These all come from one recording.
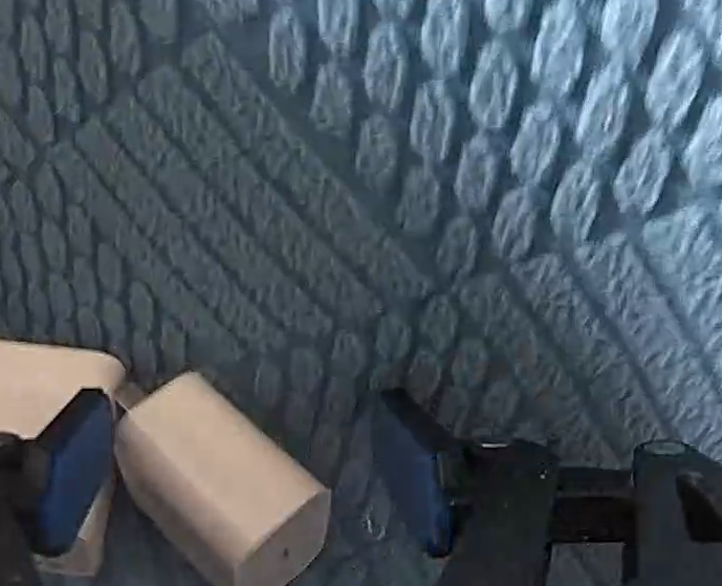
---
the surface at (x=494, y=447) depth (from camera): 9.9 cm
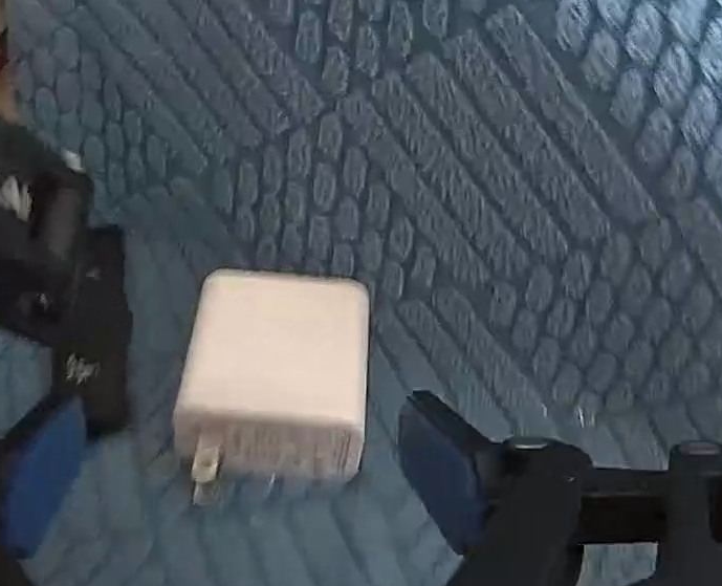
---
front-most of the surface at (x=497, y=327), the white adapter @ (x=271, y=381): the white adapter @ (x=271, y=381)
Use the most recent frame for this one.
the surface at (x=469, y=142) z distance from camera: 17.6 cm
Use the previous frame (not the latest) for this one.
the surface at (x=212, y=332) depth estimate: 15.5 cm
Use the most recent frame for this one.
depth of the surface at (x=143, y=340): 21.3 cm
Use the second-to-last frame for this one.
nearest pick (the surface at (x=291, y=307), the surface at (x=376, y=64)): the surface at (x=376, y=64)
